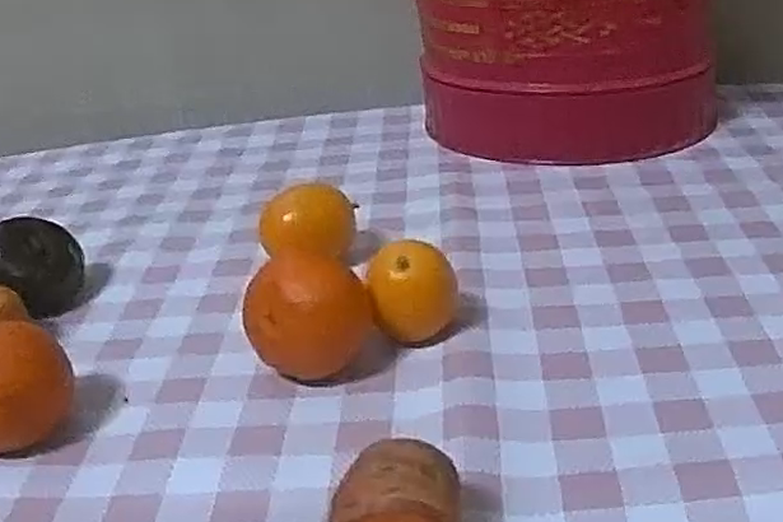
How much is the distance from the dark fruit at (29,255) to the tangerine at (306,312)? Tell me briefly. Approximately 13.0 cm.
Does the tangerine at (306,312) fit in 2 cm of space side to side? No
As seen in the photo, which lies farther from the camera: the tangerine at (306,312) or the dark fruit at (29,255)? Tell me briefly. The dark fruit is farther.
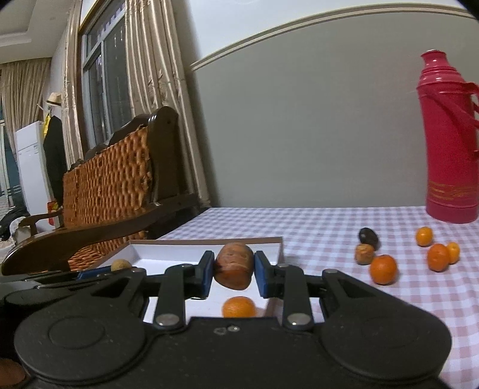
How much is the distance from the tangerine at (383,268) to the brownish fruit at (233,268)? Tell me briefly. Approximately 21.3 cm.
As seen in the photo, which lies farther from the camera: the brownish fruit at (233,268) or the dark fruit at (368,237)? Tell me briefly. The dark fruit is farther.
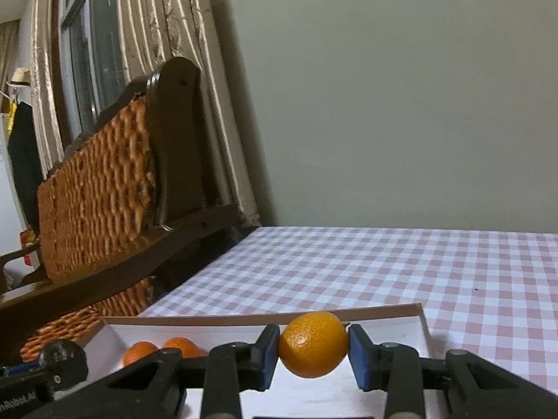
How much is the distance from the box at (332,396) to the orange fruit at (313,342)? Tell me briefly. Approximately 10.8 cm.
As seen in the photo, which lies farther from the camera: the box or the orange fruit at (313,342)? Tell me briefly. The box is farther.
